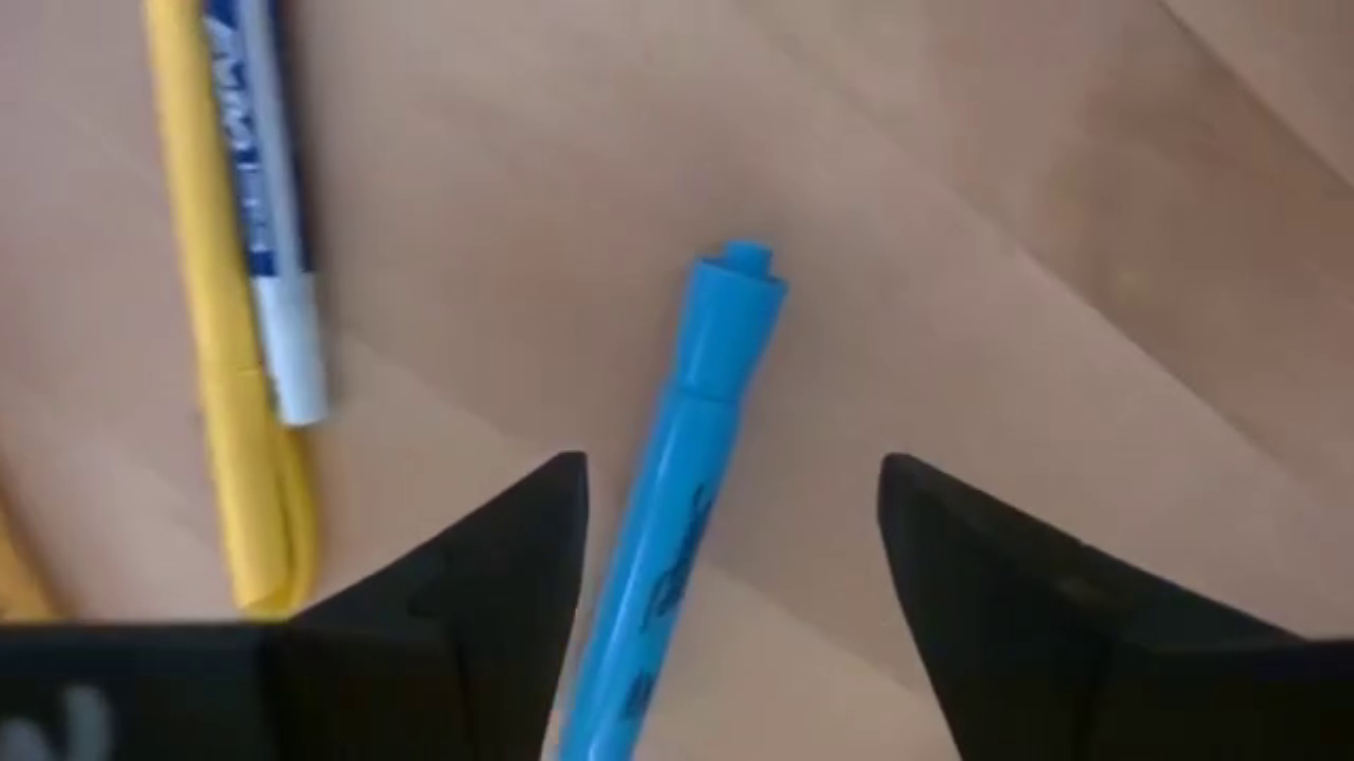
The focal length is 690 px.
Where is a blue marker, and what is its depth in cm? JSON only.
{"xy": [735, 292], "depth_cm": 11.7}
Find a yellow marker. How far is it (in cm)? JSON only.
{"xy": [257, 451], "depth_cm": 13.4}
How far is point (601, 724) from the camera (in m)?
0.131
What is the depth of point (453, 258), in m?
0.132
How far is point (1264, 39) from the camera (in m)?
0.124
